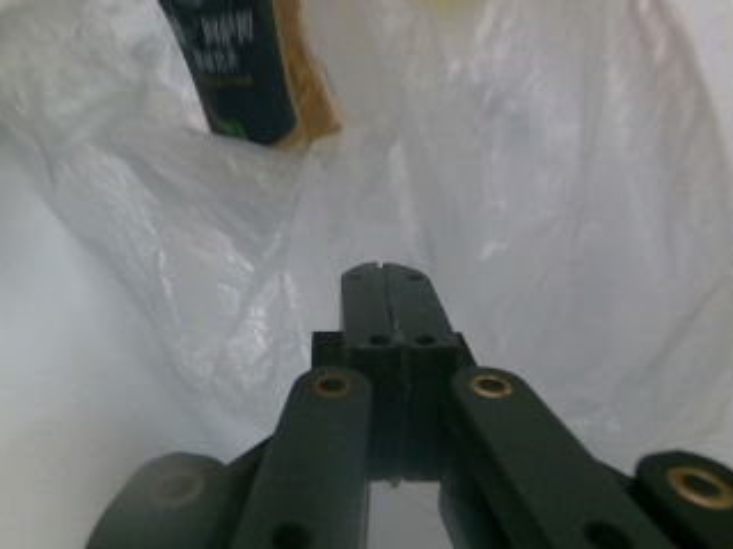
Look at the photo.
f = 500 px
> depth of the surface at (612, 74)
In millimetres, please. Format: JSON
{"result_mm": 240}
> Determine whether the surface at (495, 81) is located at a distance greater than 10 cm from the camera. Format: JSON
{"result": true}
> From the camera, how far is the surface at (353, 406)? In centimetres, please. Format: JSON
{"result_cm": 6.6}
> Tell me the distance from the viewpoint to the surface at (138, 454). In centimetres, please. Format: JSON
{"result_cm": 16.5}
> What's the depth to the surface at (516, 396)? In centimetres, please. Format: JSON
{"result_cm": 6.9}
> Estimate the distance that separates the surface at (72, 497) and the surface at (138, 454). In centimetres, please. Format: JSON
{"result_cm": 2.4}
